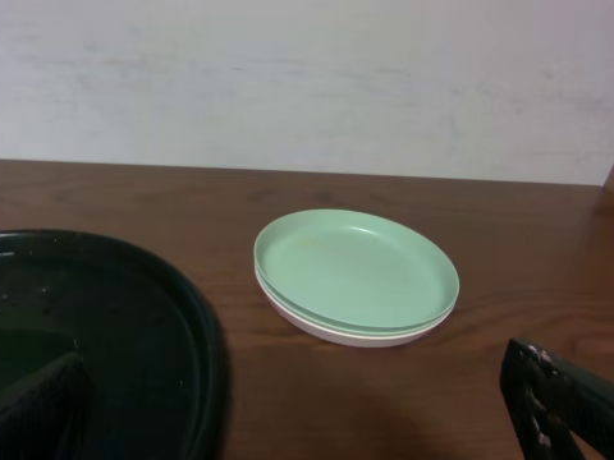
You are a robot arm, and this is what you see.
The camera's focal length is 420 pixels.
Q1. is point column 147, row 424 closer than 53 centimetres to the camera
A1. yes

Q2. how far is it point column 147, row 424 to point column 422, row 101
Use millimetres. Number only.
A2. 515

